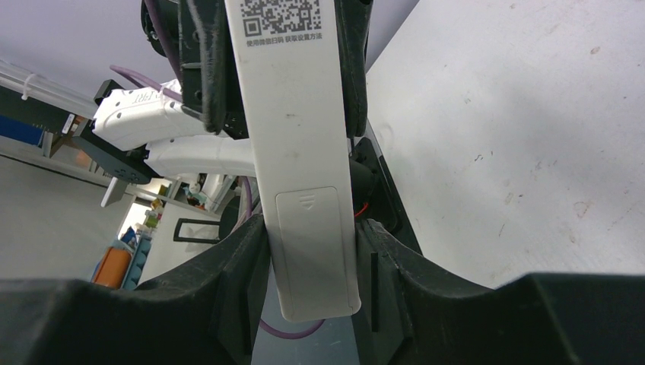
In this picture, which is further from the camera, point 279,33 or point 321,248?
point 321,248

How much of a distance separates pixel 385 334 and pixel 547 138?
0.913 ft

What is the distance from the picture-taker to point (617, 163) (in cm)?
23.7

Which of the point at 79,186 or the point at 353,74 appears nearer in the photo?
the point at 353,74

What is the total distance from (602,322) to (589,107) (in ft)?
1.037

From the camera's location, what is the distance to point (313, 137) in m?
0.120

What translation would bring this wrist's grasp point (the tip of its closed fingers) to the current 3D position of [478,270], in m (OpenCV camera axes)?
(0.148, 0.062, 0.151)

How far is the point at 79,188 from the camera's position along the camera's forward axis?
363.1 cm

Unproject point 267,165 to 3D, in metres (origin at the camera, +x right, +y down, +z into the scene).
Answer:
(-0.019, -0.006, 0.122)

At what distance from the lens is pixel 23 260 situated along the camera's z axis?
319.6cm

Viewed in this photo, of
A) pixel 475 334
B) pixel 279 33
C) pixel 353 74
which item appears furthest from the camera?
pixel 353 74

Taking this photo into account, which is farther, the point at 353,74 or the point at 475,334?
the point at 353,74

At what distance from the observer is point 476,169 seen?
0.344 m

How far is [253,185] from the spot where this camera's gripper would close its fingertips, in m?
0.992

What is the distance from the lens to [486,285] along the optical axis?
28.9 centimetres

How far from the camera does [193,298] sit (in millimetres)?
61

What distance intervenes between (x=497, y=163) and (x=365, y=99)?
24.9 cm

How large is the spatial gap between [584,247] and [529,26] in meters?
0.247

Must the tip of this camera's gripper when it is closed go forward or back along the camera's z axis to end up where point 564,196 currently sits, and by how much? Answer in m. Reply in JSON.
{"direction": "forward", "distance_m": 0.111}

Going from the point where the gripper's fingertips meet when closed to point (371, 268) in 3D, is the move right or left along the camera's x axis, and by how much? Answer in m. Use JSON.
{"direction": "right", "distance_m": 0.021}

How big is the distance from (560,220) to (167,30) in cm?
33.2

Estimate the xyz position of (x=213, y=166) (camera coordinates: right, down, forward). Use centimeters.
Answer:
(-14.4, -2.1, 44.6)

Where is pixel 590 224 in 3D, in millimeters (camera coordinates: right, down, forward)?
(197, 31, 238)

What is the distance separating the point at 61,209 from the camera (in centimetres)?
348.6

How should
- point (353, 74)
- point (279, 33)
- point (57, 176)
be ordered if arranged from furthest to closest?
point (57, 176) → point (353, 74) → point (279, 33)

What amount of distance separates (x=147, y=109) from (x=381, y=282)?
0.355m

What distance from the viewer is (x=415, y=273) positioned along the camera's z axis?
8.3cm
